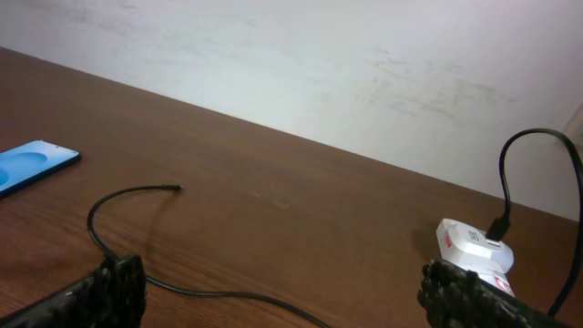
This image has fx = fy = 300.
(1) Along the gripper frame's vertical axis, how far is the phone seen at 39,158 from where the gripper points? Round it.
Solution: 3 in down
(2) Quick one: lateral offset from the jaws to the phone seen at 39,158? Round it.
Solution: 13 in left
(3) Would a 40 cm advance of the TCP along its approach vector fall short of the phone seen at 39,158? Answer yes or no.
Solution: no
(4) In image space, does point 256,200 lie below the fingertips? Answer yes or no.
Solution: no
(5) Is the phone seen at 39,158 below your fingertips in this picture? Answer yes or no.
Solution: no
